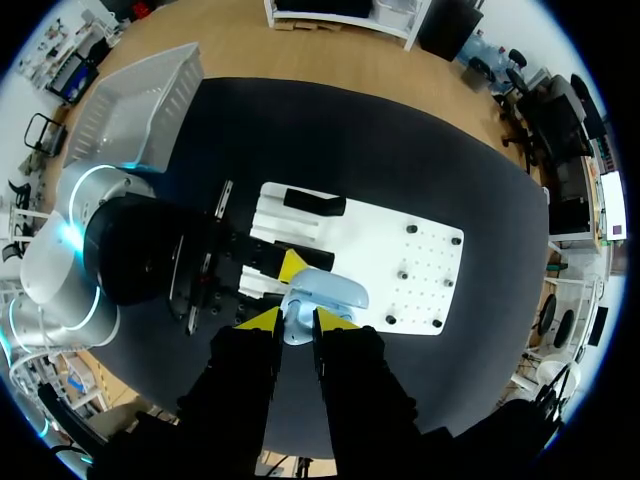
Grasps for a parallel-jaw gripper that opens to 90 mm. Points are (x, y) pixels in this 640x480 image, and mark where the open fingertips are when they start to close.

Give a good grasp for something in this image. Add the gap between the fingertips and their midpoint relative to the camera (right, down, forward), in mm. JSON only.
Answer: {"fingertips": [[310, 223], [317, 188]], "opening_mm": 43, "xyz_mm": [8, -33, 249]}

